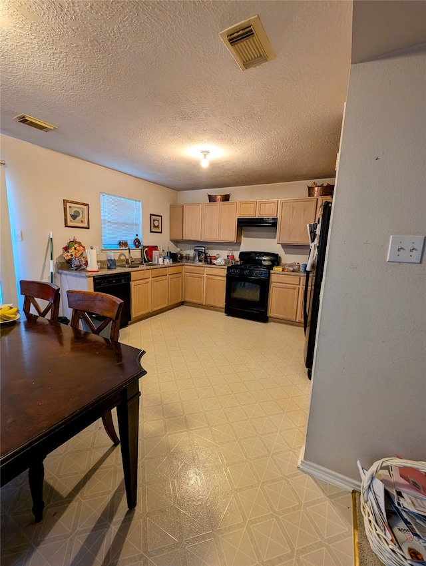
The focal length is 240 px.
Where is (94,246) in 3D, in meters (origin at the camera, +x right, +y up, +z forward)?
(-1.85, 0.57, 3.68)

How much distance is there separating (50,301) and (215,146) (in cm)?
233

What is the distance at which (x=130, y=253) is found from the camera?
4324 mm

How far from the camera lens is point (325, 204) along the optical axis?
2.12 metres

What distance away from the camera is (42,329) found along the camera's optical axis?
136 cm

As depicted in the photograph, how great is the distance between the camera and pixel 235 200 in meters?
4.68

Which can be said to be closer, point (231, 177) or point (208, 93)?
point (208, 93)

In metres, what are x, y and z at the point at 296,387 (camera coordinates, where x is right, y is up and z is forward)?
(0.79, -0.99, 2.23)

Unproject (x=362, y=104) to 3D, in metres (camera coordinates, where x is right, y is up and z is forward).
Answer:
(0.69, 0.82, 1.09)

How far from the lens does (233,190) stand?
4.72 m

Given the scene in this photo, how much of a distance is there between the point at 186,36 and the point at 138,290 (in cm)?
310

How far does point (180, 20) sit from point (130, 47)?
1.17ft

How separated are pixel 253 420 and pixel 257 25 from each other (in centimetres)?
243

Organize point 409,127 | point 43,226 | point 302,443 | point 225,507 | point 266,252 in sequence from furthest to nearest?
point 266,252 > point 43,226 > point 302,443 > point 225,507 > point 409,127

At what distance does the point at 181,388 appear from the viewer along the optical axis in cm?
217

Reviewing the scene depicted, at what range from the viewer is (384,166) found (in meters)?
1.08

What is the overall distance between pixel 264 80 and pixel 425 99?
1019 mm

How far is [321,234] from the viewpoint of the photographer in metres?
2.11

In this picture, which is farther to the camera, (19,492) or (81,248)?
(81,248)

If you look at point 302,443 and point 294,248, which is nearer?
point 302,443

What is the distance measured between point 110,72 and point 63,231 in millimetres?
2305

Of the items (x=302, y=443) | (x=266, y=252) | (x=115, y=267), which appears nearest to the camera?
(x=302, y=443)

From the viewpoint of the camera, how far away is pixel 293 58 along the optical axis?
1.40m
